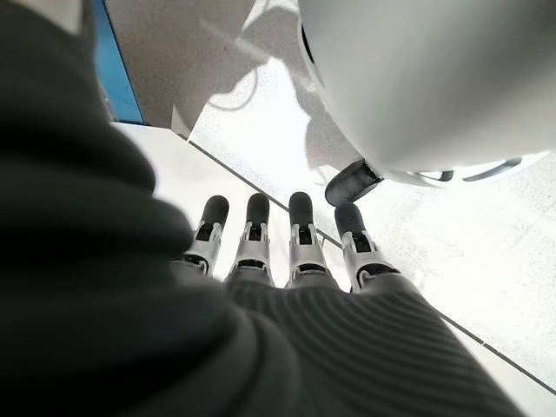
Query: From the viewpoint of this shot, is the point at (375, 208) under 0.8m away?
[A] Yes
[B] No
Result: A
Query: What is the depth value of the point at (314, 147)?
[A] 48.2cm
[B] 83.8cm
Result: A
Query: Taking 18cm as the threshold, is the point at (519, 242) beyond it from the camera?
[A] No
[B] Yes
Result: B
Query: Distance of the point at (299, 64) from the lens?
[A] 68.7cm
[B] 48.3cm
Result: B
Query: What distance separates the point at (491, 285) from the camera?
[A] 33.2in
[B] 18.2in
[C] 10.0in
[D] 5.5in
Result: B
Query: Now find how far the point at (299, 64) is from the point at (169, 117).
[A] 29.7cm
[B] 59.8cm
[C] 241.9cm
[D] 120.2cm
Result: A
